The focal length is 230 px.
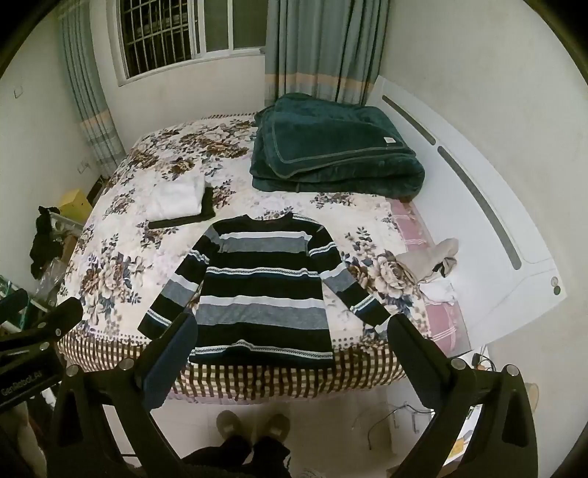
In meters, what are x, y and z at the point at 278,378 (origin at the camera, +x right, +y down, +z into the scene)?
(-0.038, 0.380, 0.607)

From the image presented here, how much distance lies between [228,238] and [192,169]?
1.865ft

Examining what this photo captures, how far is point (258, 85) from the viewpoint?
4.834ft

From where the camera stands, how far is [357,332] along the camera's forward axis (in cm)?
69.2

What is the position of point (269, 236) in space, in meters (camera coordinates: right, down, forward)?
(-0.084, -0.054, 0.887)

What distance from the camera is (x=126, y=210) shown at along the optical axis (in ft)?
3.159

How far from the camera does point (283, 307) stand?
723 mm

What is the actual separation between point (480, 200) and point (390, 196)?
0.482 meters

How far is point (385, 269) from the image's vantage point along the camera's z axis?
0.843 meters

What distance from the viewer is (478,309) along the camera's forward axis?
65.5cm

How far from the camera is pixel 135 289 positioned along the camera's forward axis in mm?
741

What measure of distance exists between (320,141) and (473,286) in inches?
35.66

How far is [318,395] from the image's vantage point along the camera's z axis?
2.056 feet

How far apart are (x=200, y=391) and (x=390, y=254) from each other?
0.877 m

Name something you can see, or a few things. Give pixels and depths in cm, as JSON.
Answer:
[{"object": "bed", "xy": [121, 265], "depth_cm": 79.0}, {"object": "striped sweater", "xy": [259, 291], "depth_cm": 75.1}]

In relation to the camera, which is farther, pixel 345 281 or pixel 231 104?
pixel 231 104

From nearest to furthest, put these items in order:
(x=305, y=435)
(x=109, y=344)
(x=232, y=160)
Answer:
(x=109, y=344), (x=305, y=435), (x=232, y=160)

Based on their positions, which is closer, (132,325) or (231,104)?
(132,325)
